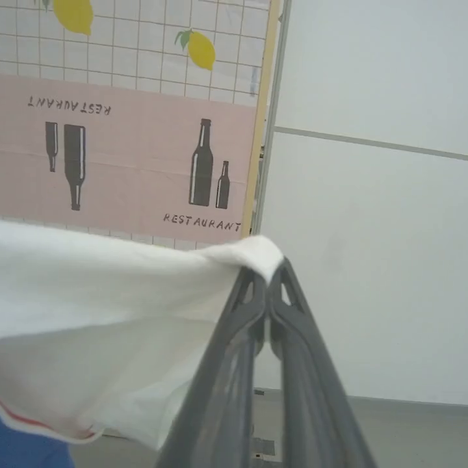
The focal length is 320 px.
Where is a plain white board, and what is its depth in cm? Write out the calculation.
Location: (459, 255)
Opposite edges: (425, 401), (463, 160)
Size in pixels = sqrt((463 - 425)**2 + (401 - 160)**2) = 244 px
Real size ~ 58.5 cm
Depth = focal length * real size / size in pixels = 320 * 58.5 / 244 = 76.7 cm
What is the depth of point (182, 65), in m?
0.572
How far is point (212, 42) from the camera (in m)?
0.562
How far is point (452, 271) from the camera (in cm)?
77.3
